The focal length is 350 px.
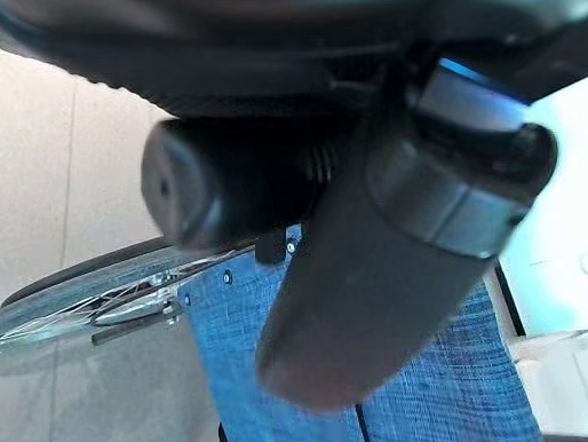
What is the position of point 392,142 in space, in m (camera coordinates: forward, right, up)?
(0.051, 0.014, 0.011)

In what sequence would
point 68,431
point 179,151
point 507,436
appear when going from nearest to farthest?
point 179,151, point 507,436, point 68,431

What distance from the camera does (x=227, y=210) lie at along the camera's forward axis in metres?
0.07

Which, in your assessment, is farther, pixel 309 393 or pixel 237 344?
pixel 237 344

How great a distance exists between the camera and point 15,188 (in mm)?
597

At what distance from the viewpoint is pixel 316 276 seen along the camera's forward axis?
2.54 inches

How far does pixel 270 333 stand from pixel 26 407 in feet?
2.06

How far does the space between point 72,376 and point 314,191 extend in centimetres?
64.8

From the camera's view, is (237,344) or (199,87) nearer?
(199,87)

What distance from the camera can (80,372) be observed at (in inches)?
22.05

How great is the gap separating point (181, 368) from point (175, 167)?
2.279 feet

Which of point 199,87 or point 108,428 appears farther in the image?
point 108,428

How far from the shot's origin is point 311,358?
7.1cm

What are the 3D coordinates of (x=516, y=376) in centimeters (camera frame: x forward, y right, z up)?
(17.2, 11.1, -7.7)

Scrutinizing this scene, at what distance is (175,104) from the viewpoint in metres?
0.07

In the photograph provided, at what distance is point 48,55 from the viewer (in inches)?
2.05

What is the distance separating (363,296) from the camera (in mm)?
61

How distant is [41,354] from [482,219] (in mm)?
678

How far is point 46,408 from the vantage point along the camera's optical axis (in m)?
0.51

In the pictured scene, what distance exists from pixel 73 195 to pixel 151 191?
2.277 ft

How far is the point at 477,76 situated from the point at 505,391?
0.18 m

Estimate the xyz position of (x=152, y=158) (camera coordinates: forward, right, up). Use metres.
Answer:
(0.073, -0.030, 0.013)

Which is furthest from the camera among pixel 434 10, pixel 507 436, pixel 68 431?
pixel 68 431
